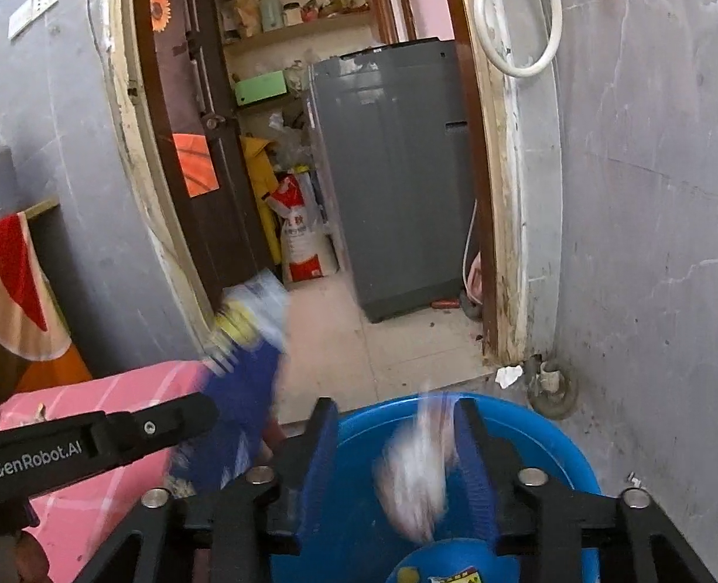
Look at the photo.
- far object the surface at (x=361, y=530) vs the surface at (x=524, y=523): The surface at (x=361, y=530).
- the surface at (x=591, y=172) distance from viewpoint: 51.6 centimeters.
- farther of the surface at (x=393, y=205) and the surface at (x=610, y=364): The surface at (x=393, y=205).
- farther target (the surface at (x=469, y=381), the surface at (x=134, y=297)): The surface at (x=469, y=381).
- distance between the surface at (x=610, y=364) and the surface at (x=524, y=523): 68.4 centimeters.
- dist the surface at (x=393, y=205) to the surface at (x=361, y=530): 83.4 centimeters.
